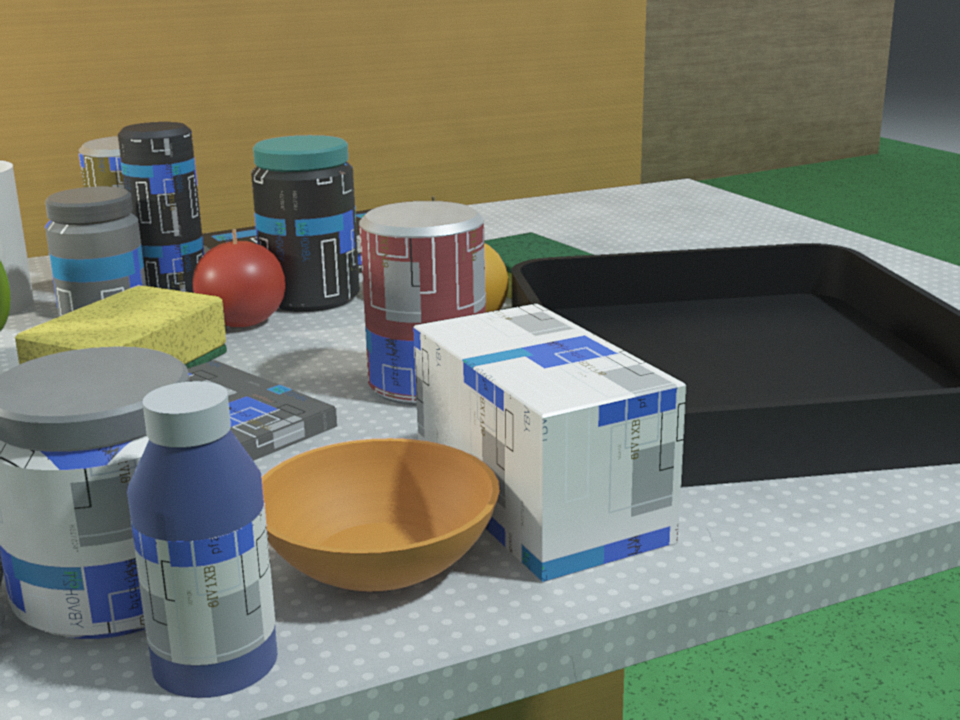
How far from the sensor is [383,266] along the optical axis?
0.672 m

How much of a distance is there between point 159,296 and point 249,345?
2.71 inches

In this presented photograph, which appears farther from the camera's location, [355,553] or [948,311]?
[948,311]

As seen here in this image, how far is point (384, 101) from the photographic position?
1241mm

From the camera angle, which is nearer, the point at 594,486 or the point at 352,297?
the point at 594,486

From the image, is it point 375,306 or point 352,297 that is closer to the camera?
point 375,306

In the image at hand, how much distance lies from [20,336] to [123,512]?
0.303 metres

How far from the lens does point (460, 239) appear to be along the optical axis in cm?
66.8

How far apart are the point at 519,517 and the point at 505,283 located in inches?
12.47

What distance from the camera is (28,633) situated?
48.2 cm

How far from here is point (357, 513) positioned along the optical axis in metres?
0.558

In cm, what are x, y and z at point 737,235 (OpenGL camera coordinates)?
(23.5, 11.3, -106.1)

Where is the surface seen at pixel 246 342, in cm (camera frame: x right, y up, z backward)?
(-16.3, 1.2, -81.2)

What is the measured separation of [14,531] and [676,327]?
1.604 ft

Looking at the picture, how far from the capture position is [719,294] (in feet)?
2.871

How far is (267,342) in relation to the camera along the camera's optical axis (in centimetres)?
81.1

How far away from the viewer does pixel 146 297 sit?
0.781m
